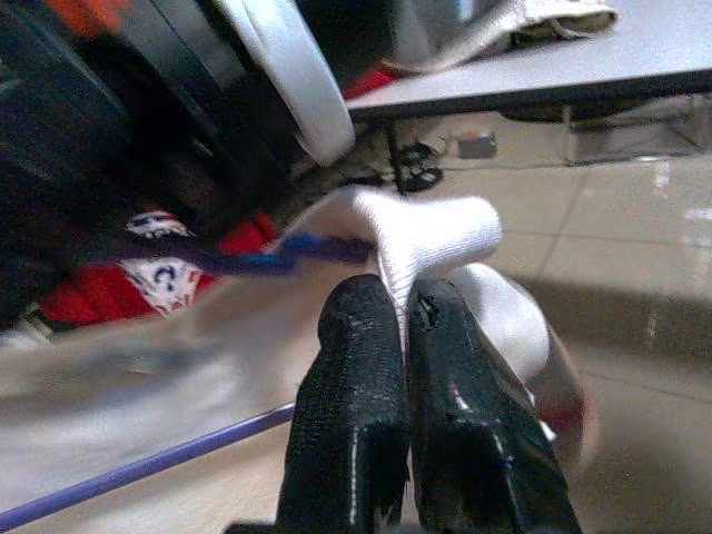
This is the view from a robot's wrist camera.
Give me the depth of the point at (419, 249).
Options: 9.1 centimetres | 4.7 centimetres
9.1 centimetres

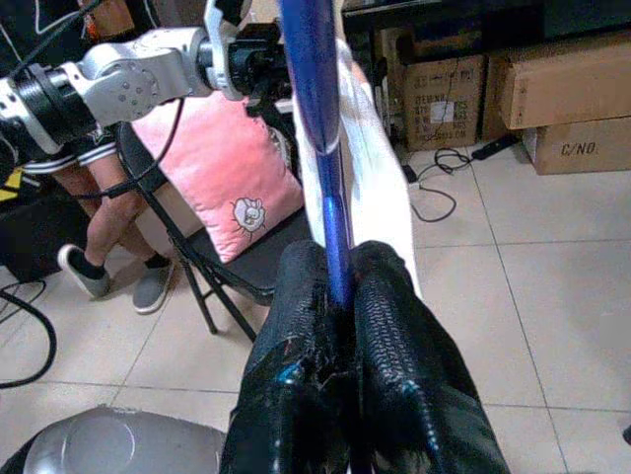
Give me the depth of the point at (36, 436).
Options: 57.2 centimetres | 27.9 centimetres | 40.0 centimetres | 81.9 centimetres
27.9 centimetres

